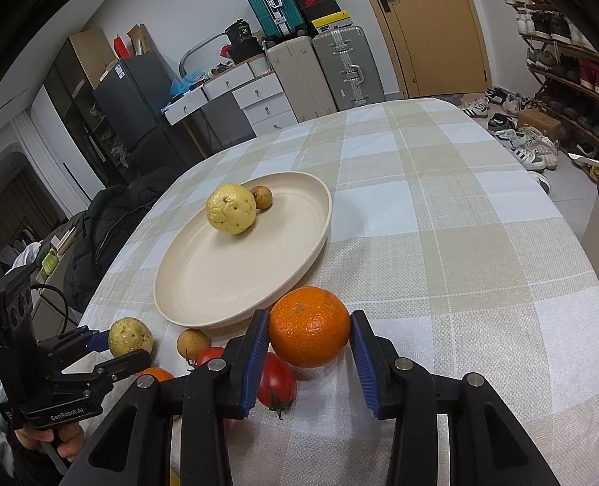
### How much distance separates the camera from the orange at <309, 332> (cm)?
10.0 cm.

### Which of these two is further from the camera: point <225, 357>, the small brown fruit at <262, 198>?
The small brown fruit at <262, 198>.

### Looking from the camera, how much further away is point <407, 132> than point <239, 214> (cm)?
7.7 cm.

### Are the camera and the yellow wrinkled fruit at <231, 210> separated by more than 50 cm?
No.

### From this vantage point, how far off is the cream plate at <225, 278> (cm)?
21.9 cm.

### In this image, which is closer: point <204, 294> or point <189, 151>?
Point <204, 294>.

### Tell me the distance between the camera and point <334, 231>. I need it in cm.
21.4 cm.

